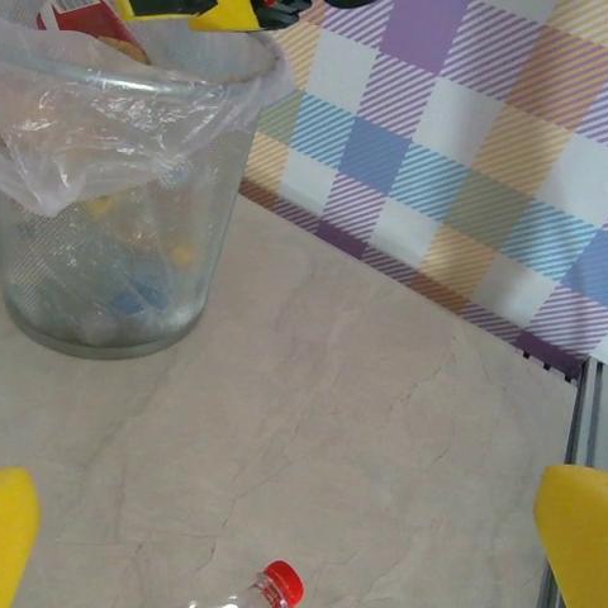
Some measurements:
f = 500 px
planar fingertip move to the bag liner near (x=47, y=152) - 5.6 inches to the left, then 1.0 inches up
depth of the bag liner near (x=47, y=152) - 11.8 inches
